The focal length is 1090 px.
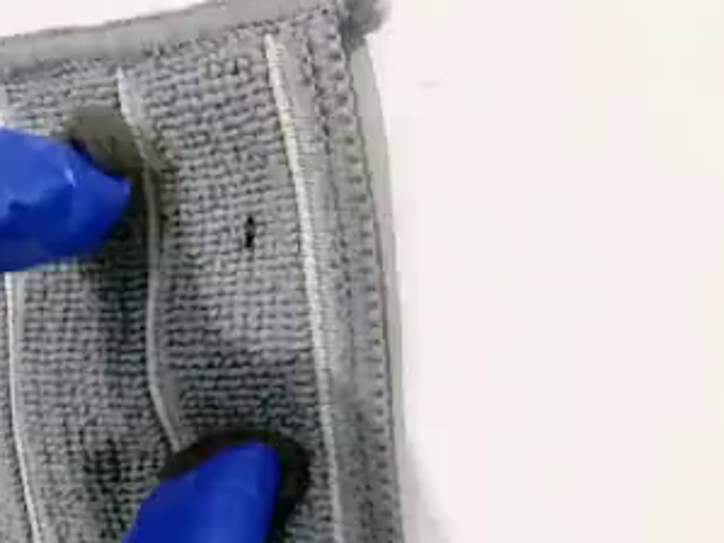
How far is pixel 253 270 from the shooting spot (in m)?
0.128

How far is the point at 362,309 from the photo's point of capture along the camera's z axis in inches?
4.89

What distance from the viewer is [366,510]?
127mm

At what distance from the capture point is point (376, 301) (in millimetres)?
124

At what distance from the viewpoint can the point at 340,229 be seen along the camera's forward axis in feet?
0.408

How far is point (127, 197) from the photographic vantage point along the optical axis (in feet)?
0.450

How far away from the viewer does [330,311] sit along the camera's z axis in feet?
0.410

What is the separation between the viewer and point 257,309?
0.127 meters
